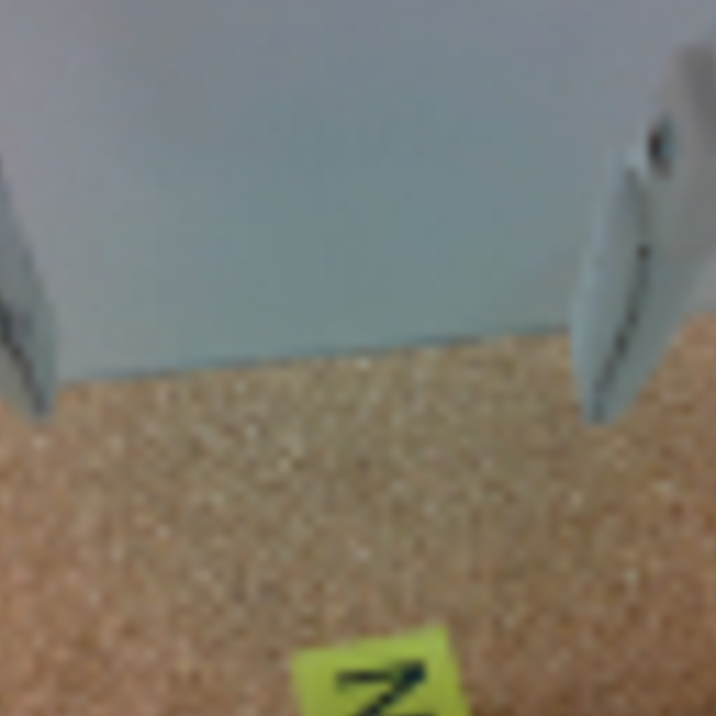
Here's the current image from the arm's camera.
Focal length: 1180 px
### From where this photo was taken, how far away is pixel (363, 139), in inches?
14.0 in

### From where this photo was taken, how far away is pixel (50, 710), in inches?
11.5 in

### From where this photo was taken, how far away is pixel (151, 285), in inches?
14.8 in

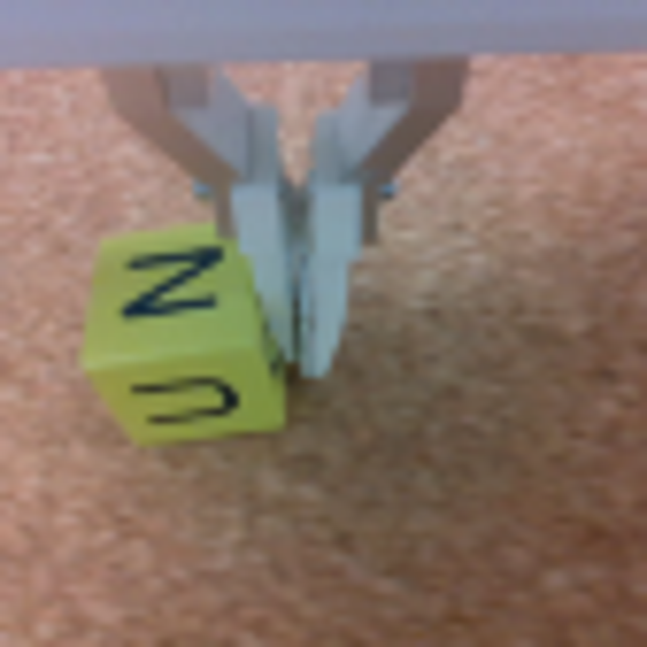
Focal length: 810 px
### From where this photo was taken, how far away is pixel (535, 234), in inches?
7.9 in

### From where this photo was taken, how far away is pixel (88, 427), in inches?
7.4 in

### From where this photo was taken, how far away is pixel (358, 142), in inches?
7.6 in

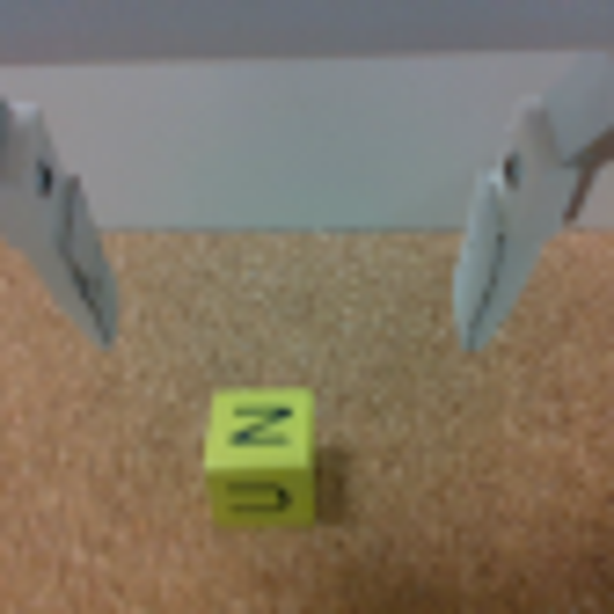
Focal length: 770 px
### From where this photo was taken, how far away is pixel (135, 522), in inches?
10.8 in

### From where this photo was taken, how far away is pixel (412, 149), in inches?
14.6 in

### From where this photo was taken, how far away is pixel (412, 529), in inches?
10.5 in

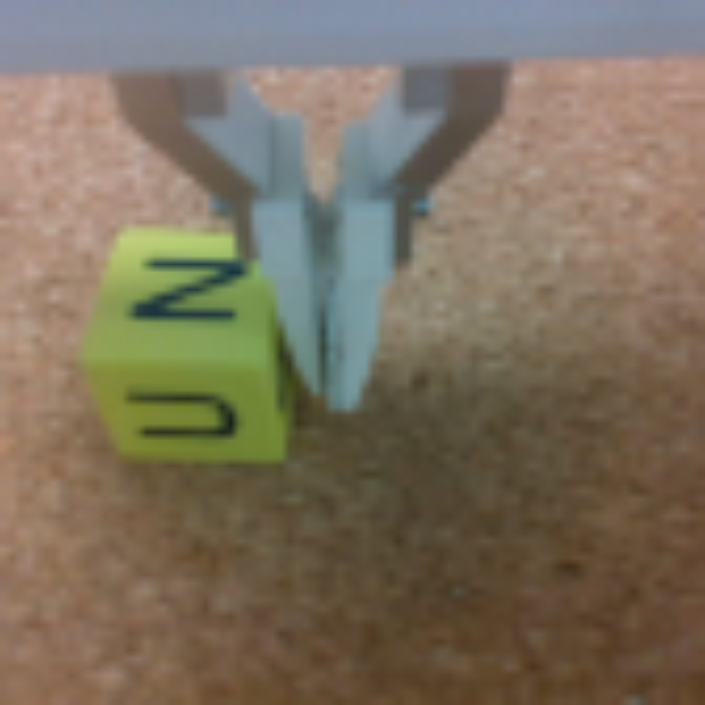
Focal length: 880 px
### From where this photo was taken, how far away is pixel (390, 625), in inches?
6.5 in

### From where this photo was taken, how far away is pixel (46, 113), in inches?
10.1 in

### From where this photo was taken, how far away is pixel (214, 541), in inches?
6.9 in

